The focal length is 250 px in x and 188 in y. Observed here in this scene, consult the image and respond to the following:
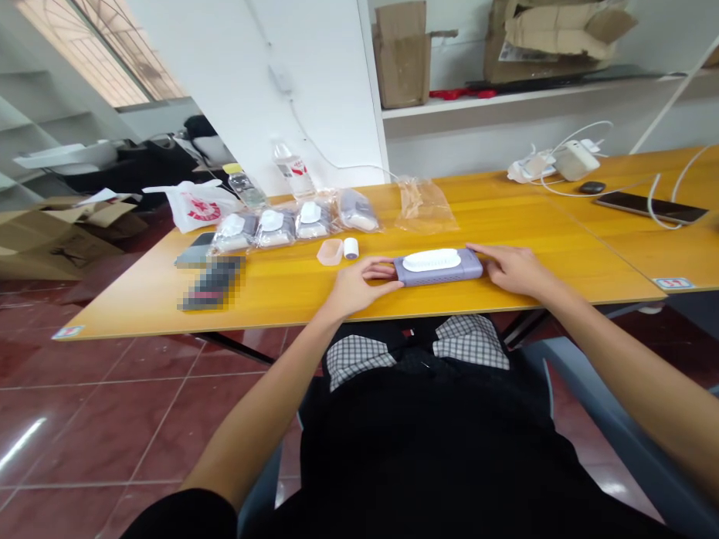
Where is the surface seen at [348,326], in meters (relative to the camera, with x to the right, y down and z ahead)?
(-0.021, 0.169, 0.559)

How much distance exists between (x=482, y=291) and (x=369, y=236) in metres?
0.279

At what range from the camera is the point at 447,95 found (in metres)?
0.596

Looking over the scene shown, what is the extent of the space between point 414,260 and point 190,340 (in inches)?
60.99

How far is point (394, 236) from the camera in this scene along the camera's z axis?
53.5 centimetres

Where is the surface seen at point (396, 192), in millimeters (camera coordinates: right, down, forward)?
(110, -298, 707)

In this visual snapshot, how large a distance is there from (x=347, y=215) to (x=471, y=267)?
0.976ft

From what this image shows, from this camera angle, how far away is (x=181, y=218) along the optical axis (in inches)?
27.94

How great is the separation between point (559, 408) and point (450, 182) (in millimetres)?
742

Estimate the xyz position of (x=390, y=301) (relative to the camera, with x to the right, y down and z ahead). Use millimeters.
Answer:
(55, 74, 425)

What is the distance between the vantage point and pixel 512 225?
0.500 metres

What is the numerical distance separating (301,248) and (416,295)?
0.296m

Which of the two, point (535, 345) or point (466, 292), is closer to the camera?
point (466, 292)

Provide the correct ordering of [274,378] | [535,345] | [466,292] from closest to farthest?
[274,378] < [466,292] < [535,345]

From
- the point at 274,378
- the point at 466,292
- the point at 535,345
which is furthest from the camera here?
the point at 535,345

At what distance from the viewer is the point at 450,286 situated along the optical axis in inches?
15.98

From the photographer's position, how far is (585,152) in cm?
54.5

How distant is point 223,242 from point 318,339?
38.7cm

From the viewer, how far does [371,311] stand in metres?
0.427

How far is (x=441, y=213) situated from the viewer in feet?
1.768

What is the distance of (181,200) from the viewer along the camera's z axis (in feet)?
2.287

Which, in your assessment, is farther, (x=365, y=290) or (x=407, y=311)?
(x=407, y=311)

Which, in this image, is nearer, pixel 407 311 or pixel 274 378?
pixel 274 378
